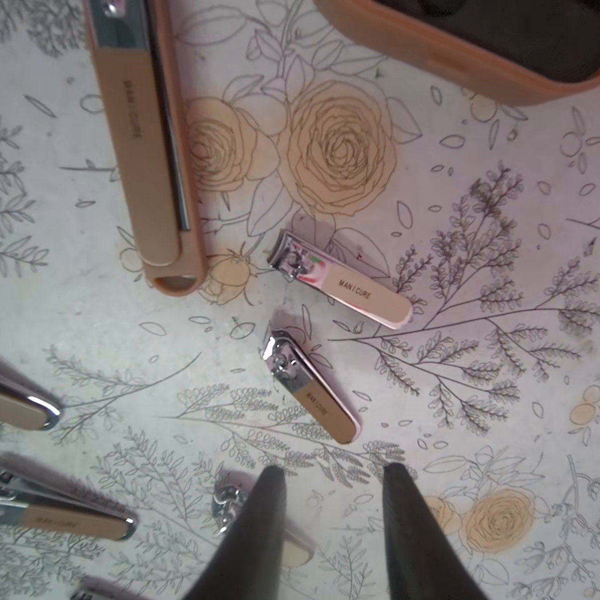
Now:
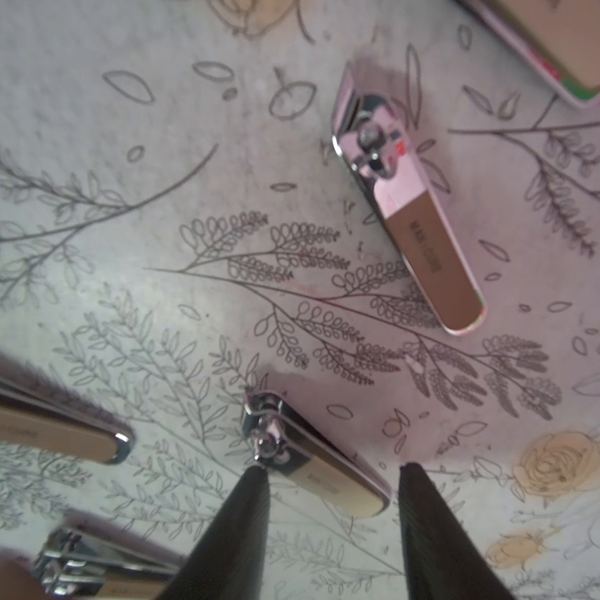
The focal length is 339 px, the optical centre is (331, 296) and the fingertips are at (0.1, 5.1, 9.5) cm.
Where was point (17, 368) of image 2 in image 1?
[64, 480]
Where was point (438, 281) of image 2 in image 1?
[328, 418]
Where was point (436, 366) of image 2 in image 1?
[336, 461]
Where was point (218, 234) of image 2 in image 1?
[200, 396]
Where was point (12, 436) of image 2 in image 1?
[57, 527]
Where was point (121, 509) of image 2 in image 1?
[124, 573]
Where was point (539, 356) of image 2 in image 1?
[398, 451]
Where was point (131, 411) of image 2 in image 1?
[138, 503]
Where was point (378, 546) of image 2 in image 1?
[309, 588]
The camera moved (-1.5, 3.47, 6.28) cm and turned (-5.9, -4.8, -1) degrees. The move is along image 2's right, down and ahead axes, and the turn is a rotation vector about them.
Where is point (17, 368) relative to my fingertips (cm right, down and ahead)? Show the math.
Match in image 1: (64, 480)
Lens distortion: small
With the camera's turn undone = (64, 480) rotated by (5.9, 4.8, 1) degrees = (115, 424)
Shift in x = 115 - 17 = 98 px
Pixels from centre = 115 - 331 = -216 px
Depth = (focal length × move right - pixels from centre × move ahead) / shift = (339 × (-1.5) - (-216) × 6.28) / 98 = (-508.5 - (-1356.48)) / 98 = 847.98 / 98 = 8.7 cm
Right of the camera ≈ -8.1 cm
Down from the camera ≈ 1.7 cm
From the fingertips = (right, down, depth) - fingertips = (-8.1, 1.7, 8.7) - (0.1, 5.1, 9.5) = (-8.2, -3.4, -0.8) cm
If I closed now, would that point be between the fingertips? no
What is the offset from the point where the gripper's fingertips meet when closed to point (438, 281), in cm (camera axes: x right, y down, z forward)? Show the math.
Match in image 1: (328, 418)
Lens distortion: small, but non-square pixels can throw off triangulation
Depth ≈ 7.7 cm
Right of the camera = (x - centre x) × depth / focal length = (438 - 331) × 7.7 / 339 = 2.4 cm
Down from the camera = (y - centre y) × depth / focal length = (281 - 296) × 7.7 / 339 = -0.3 cm
From the fingertips = (right, down, depth) - fingertips = (2.4, -0.3, 7.7) - (0.1, 5.1, 9.5) = (2.3, -5.4, -1.8) cm
If I closed now, would that point be between the fingertips? no
